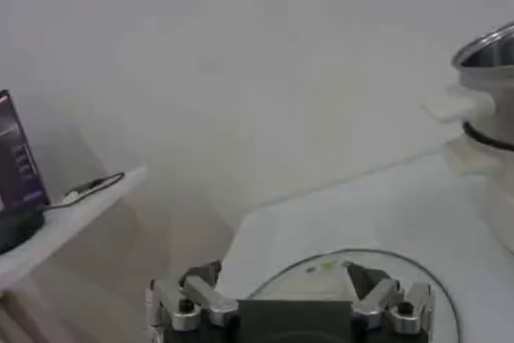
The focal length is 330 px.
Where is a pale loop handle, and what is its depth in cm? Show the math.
Location: (461, 105)
Edges: (421, 105), (493, 101)
Size in the image = sqrt((493 - 421)^2 + (105 - 101)^2) = 72 px
Actual size ≈ 6.9 cm
Depth = focal length * actual size / size in the image = 330 * 6.9 / 72 = 31.6 cm
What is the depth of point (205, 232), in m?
0.866
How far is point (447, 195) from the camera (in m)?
0.529
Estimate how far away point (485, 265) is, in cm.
38.0
